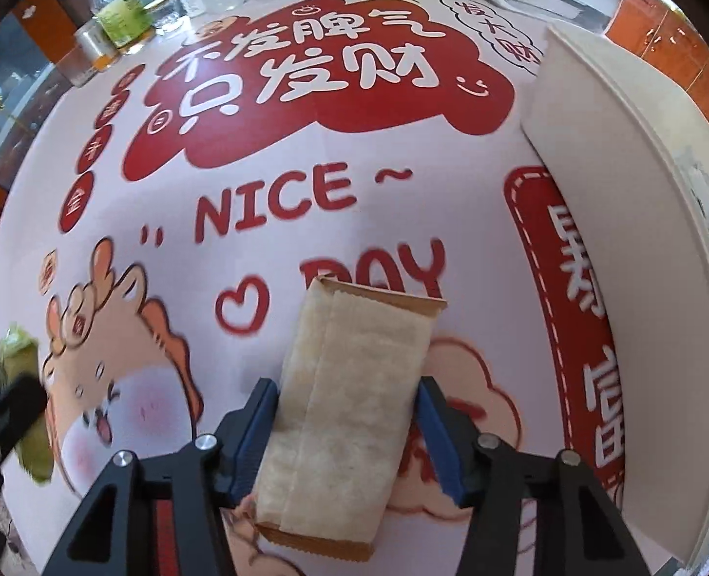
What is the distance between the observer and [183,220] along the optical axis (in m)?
0.152

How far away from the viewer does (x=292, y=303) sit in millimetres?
136

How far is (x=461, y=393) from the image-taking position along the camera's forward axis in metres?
0.122

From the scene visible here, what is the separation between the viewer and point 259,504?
9.4cm

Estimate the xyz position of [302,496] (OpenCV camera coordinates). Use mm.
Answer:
(-20, 81, 94)

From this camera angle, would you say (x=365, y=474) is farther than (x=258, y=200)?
No

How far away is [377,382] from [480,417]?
0.182 feet

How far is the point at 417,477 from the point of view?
113 millimetres

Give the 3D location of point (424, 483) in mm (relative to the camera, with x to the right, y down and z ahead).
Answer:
(33, 88, 112)

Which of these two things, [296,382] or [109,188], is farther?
[109,188]

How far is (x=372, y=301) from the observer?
0.118 meters

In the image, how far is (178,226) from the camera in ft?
0.497

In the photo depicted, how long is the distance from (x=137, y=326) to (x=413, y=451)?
0.528ft

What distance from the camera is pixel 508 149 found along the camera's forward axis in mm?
157

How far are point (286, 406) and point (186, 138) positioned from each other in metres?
0.194

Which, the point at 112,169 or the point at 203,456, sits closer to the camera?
the point at 203,456

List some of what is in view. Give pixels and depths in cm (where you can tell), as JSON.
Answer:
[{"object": "green packet", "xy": [34, 451]}, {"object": "white bin", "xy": [612, 204]}, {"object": "long beige snack packet", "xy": [344, 414], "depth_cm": 10.5}]

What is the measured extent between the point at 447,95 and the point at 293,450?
0.229 meters
